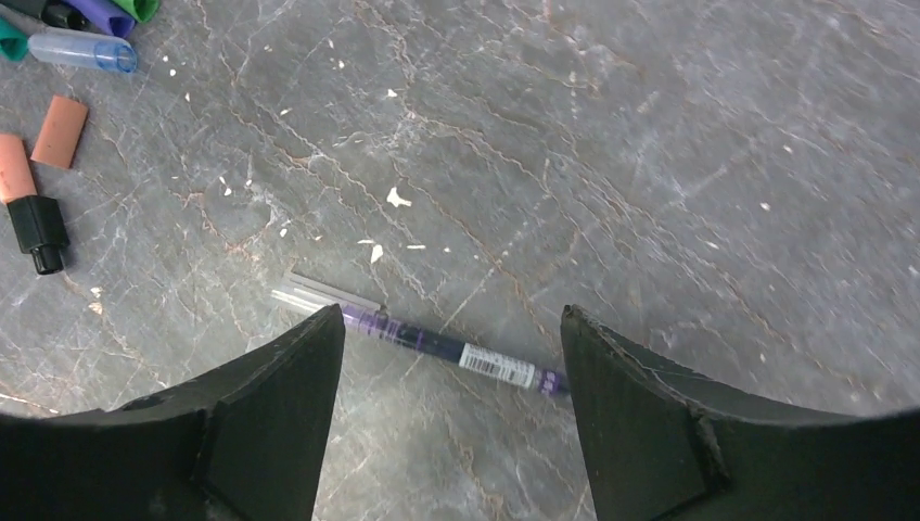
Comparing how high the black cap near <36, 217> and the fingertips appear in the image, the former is higher.
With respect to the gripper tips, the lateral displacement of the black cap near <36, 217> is 7.1 inches left.
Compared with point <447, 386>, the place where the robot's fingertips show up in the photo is higher.
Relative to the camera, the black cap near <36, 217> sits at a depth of 7.9 inches.
